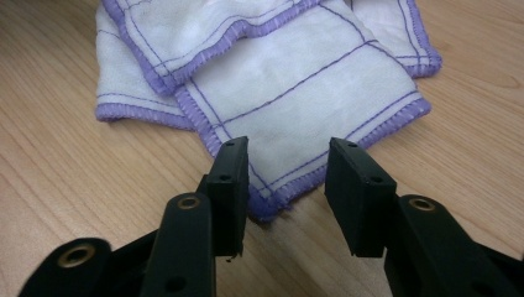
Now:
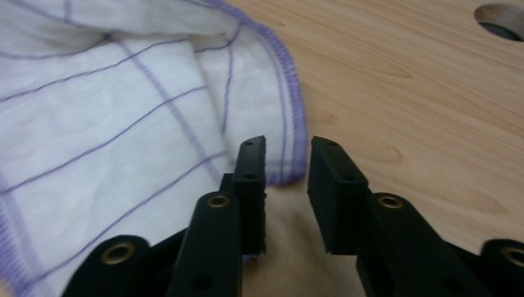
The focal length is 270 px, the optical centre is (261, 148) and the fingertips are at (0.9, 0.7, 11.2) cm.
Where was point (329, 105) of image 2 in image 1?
[444, 36]
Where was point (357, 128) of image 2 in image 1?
[473, 57]
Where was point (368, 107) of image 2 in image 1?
[482, 42]
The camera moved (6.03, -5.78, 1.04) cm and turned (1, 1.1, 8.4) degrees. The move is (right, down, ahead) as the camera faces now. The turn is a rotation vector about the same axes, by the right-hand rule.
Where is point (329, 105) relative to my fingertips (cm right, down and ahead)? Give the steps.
In image 1: (444, 36)
Lens distortion: small
With the camera's turn undone = (444, 36) rotated by (-1, -1.1, -8.4) degrees = (418, 18)
Shift in x = 418 - 329 = 89 px
Pixels from centre = 418 - 261 = 157 px
Depth = (focal length · move right - pixels from centre · move ahead) / shift = (270 · 6.03 - 157 · 1.04) / 89 = (1628.1 - 163.28) / 89 = 1464.82 / 89 = 16.5 cm
Right of the camera = (x - centre x) · depth / focal length = (329 - 261) · 16.5 / 270 = 4.2 cm
Down from the camera = (y - centre y) · depth / focal length = (105 - 148) · 16.5 / 270 = -2.6 cm
From the fingertips = (right, down, depth) - fingertips = (4.2, -2.6, 16.5) - (0.9, 0.7, 11.2) = (3.3, -3.3, 5.3) cm
If I closed now, would that point be between the fingertips? no
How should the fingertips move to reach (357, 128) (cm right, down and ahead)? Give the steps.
In image 1: (473, 57)
Lens distortion: small
With the camera's turn undone = (473, 57) rotated by (-1, -1.1, -8.4) degrees = (449, 35)
Shift in y = 35 - 128 = -93 px
Pixels from centre = 35 - 148 = -113 px
Depth = (focal length · move down - pixels from centre · move ahead) / shift = (270 · (-5.78) - (-113) · 1.04) / (-93) = (-1560.6 - (-117.52)) / (-93) = -1443.08 / (-93) = 15.5 cm
Right of the camera = (x - centre x) · depth / focal length = (357 - 261) · 15.5 / 270 = 5.5 cm
Down from the camera = (y - centre y) · depth / focal length = (128 - 148) · 15.5 / 270 = -1.1 cm
From the fingertips = (right, down, depth) - fingertips = (5.5, -1.1, 15.5) - (0.9, 0.7, 11.2) = (4.6, -1.8, 4.3) cm
If I closed now, would that point be between the fingertips? no
